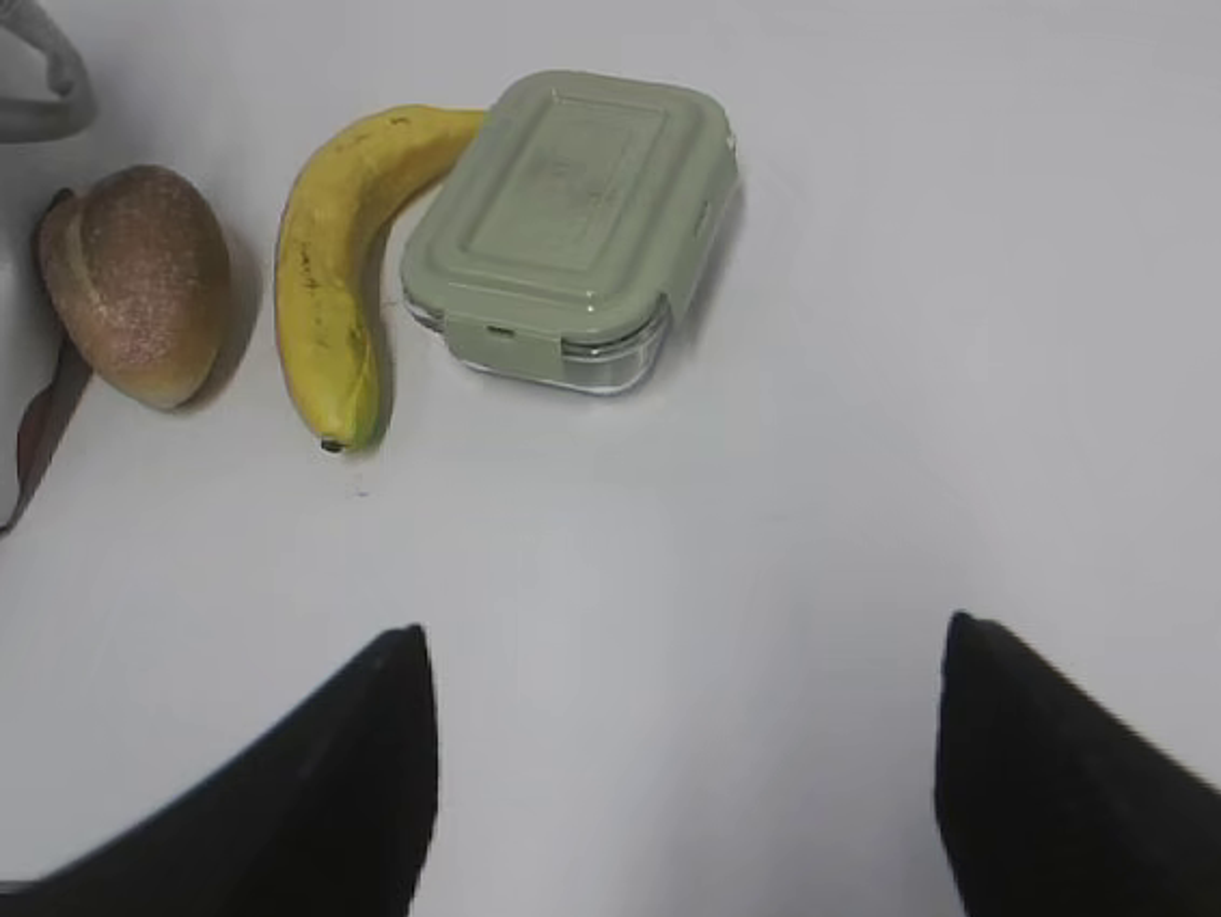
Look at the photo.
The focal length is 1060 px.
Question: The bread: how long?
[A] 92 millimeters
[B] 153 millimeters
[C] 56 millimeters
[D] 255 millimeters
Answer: A

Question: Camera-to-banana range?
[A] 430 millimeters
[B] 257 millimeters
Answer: A

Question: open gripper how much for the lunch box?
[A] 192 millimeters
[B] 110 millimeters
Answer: B

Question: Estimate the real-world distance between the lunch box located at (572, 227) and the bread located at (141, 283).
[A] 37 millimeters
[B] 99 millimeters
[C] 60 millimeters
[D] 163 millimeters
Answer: D

